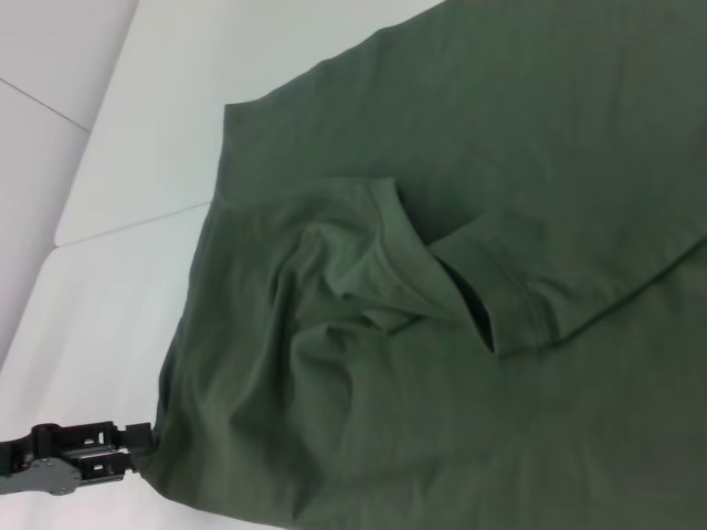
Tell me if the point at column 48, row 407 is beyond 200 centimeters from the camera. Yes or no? No
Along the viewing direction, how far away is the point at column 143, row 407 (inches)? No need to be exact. Its depth is about 24 inches.
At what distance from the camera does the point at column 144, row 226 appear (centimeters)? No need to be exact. Estimated at 74 centimeters.
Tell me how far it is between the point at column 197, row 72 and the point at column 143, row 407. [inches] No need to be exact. Around 16 inches.
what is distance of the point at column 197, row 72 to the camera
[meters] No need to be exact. 0.81 meters.
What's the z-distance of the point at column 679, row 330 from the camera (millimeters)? 304 millimeters from the camera.
